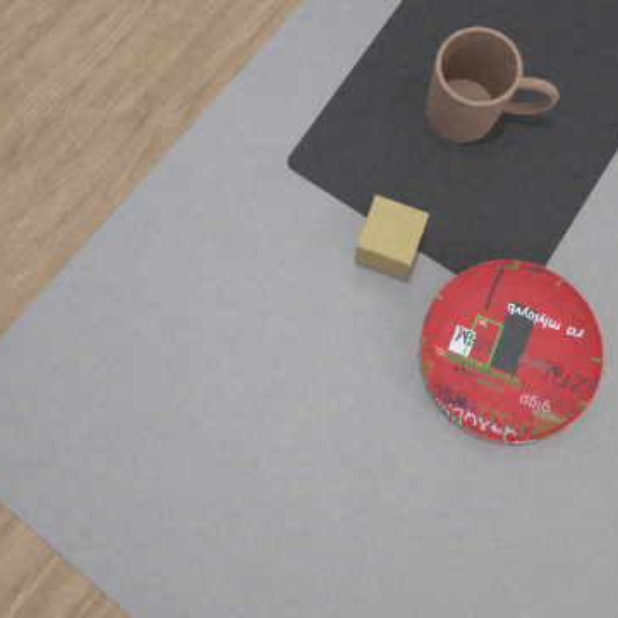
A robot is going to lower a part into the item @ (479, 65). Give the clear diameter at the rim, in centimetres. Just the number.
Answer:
6.5
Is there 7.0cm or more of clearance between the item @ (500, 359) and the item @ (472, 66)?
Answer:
yes
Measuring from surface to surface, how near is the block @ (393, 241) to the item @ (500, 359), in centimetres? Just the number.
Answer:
3.2
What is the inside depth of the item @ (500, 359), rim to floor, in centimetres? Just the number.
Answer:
1.8
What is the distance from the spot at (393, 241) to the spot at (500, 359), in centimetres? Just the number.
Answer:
14.4
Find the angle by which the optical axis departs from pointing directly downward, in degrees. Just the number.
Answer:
10
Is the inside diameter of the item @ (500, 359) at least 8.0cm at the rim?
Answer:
yes
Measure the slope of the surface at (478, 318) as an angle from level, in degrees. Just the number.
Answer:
0
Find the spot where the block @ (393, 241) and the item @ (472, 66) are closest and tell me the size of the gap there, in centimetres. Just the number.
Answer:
9.2
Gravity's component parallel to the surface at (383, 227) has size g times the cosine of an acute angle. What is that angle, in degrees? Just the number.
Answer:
90
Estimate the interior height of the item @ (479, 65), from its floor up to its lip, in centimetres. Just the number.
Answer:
7.0
